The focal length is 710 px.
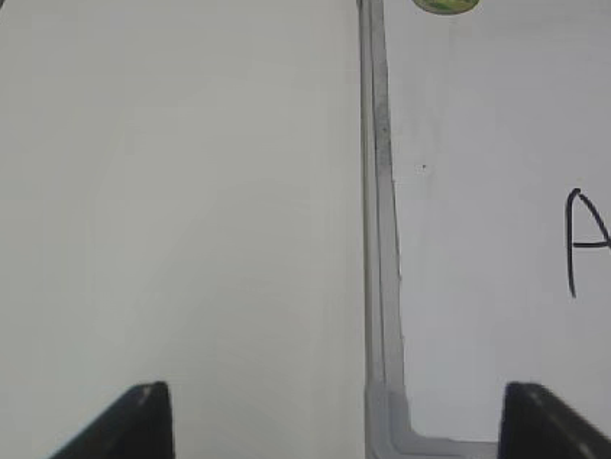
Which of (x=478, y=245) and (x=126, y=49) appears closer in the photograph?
(x=478, y=245)

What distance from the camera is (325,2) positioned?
600 millimetres

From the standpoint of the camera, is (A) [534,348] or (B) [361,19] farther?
(B) [361,19]

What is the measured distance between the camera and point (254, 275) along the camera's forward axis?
42.2 centimetres

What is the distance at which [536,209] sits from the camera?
0.443 meters

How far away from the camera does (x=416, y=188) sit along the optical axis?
457 mm

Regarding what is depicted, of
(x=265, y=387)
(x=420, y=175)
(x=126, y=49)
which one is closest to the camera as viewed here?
(x=265, y=387)

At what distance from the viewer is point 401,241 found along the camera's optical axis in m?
0.430

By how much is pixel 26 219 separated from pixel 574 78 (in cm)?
39.1

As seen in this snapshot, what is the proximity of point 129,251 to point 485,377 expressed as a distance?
0.222m

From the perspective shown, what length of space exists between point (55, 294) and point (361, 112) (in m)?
0.241

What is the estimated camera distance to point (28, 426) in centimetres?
36.5

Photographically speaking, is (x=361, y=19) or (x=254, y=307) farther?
(x=361, y=19)

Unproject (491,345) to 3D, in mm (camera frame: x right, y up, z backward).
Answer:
(100, -63, -383)

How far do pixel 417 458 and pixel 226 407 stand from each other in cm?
10.0

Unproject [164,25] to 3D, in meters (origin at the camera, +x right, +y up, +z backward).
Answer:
(-0.115, 0.166, -0.587)

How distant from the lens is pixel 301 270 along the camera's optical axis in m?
0.424

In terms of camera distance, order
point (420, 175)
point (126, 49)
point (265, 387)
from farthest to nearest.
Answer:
1. point (126, 49)
2. point (420, 175)
3. point (265, 387)

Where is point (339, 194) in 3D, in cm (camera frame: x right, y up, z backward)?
(2.2, 2.3, -46.1)

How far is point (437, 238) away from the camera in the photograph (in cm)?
43.1

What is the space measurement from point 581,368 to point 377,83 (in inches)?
9.99

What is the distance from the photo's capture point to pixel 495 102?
0.507 meters

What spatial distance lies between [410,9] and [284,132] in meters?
0.169
